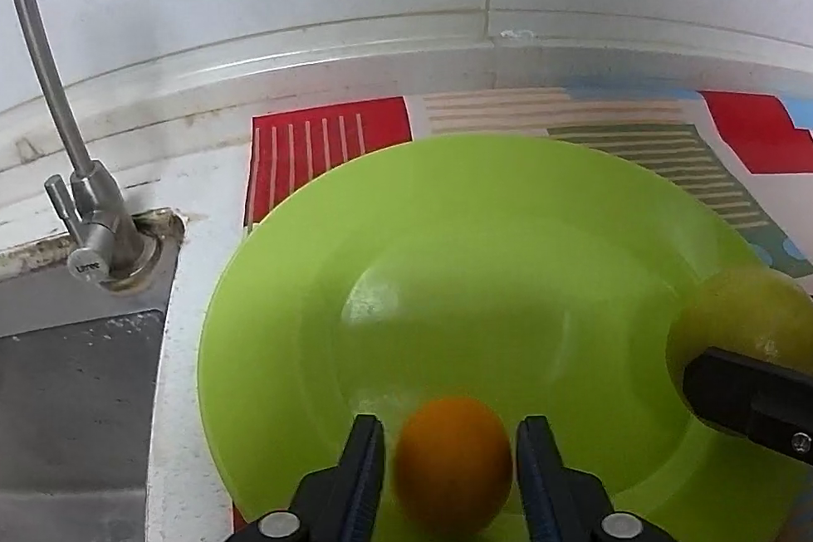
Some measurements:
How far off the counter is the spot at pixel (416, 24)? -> 3.9 centimetres
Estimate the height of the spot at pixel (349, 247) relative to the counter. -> 0.0 centimetres
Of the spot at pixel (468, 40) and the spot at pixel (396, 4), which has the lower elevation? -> the spot at pixel (468, 40)
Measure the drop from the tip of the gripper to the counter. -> 2.2 centimetres
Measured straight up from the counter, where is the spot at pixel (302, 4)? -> 5.7 centimetres
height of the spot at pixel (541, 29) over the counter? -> 3.6 centimetres
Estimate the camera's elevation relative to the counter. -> 14.5 centimetres
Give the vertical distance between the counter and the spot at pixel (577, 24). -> 4.1 centimetres
